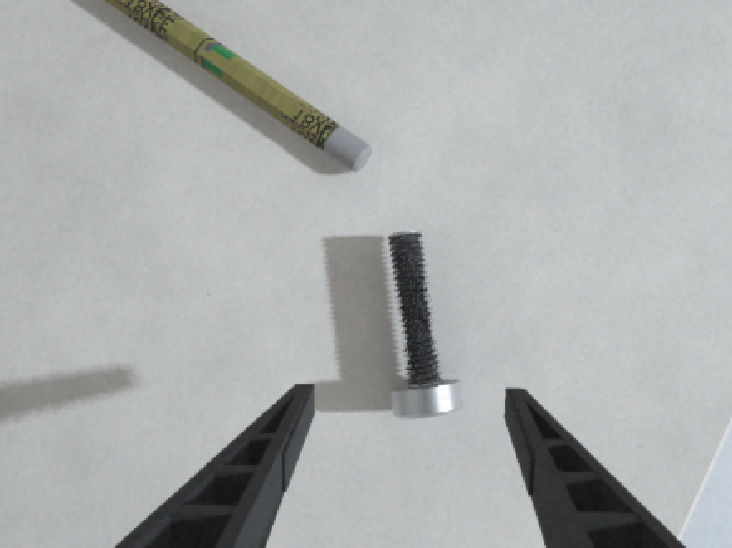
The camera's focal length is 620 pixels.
What's the hand-relative offset to the pencil (cm)? left: 6.7 / up: 8.4 / forward: 9.5
Please report the left/right offset of the bolt from the gripper. In cm, please. right: 0.3
Looking at the fingertips, which is closer: point (176, 386) or point (346, 63)? point (176, 386)
need to line the fingers up with point (141, 411), which way, left or right? left
Please tell me the depth of the bolt as seen from the camera. In cm, please. Leave out the unit. 19.8
How much more must the gripper move forward for its fingers to be level with point (141, 411) (cm)? Leave out the unit. 7.2
